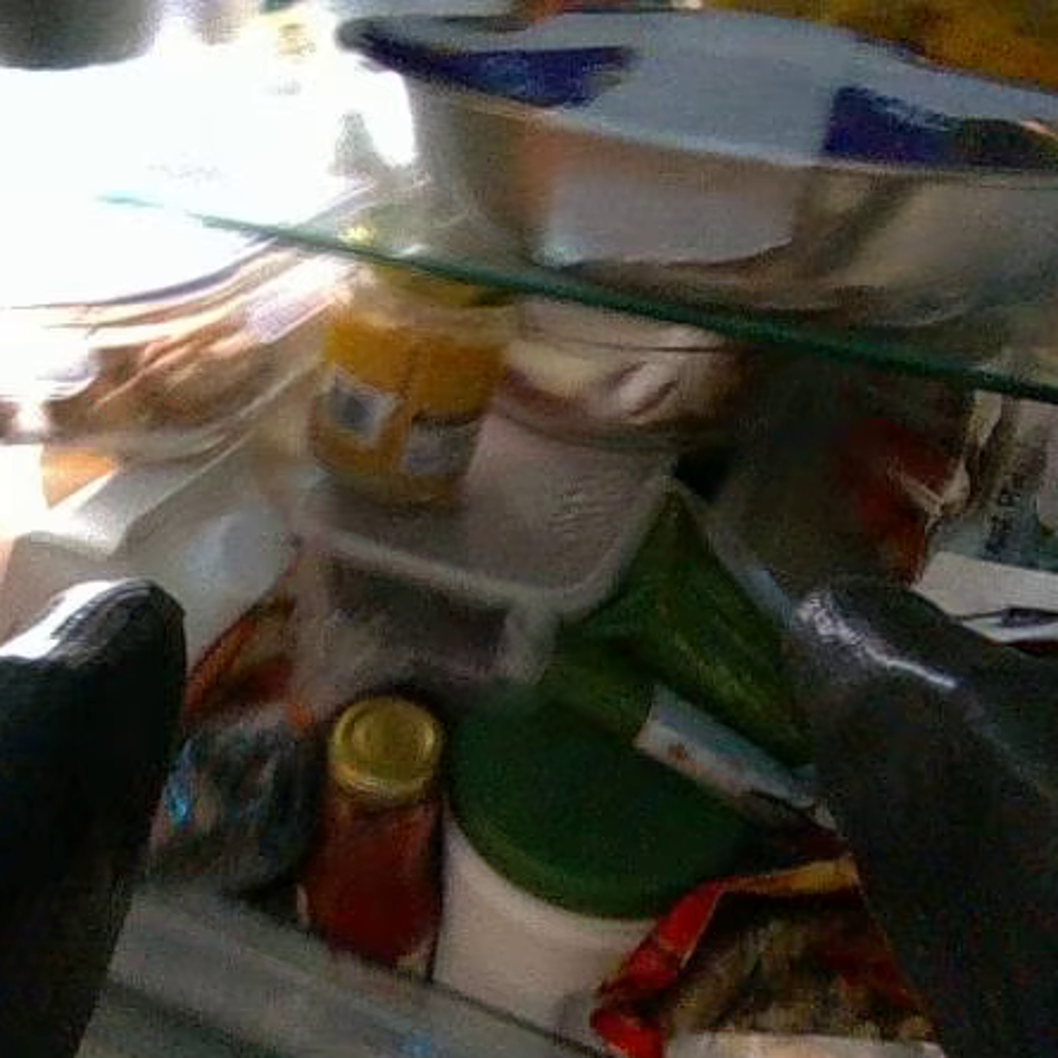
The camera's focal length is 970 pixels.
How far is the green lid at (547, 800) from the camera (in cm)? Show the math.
Real size ≈ 8.8 cm
Opposite edges: (450, 744), (693, 885)
Size in pixels = √((693 - 450)² + (885 - 744)²) = 281 px
Depth = focal length · real size / size in pixels = 970 · 8.8 / 281 = 30.4 cm
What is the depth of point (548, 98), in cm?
15.5
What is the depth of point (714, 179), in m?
0.142
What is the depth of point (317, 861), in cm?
34.3
